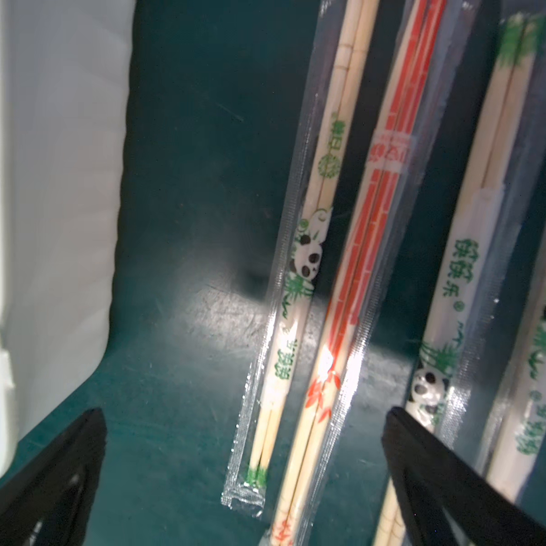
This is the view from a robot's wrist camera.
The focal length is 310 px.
fingertip approach offset of the white plastic tray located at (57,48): 4 cm.
left/right shift for the white plastic tray: 5 cm left.
gripper line to the white plastic tray, vertical (wrist cam): 10 cm up.
